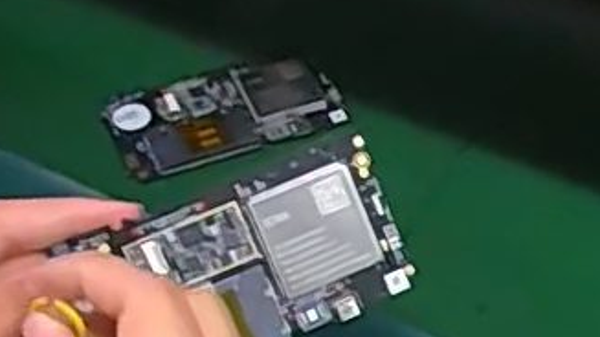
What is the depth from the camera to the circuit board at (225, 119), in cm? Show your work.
Edge pixels: (113, 145), (333, 82)
True size parallel to the image plane ≈ 12.6 cm
Apparent size = √((333 - 113)² + (145 - 82)²) = 229 px
Focal length ≈ 1060 px
Distance from the camera = focal length · true size / apparent size = 1060 · 12.6 / 229 = 58.3 cm
